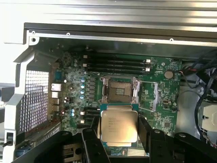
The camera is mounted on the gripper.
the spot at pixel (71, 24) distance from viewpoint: 18.2 centimeters
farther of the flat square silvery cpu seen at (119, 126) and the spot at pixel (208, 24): the spot at pixel (208, 24)
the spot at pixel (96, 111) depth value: 33.1 centimeters
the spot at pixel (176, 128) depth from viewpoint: 33.5 centimeters
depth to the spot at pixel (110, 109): 14.7 centimeters
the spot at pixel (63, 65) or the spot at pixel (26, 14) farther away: the spot at pixel (63, 65)
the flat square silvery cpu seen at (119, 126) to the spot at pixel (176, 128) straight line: 26.0 centimeters
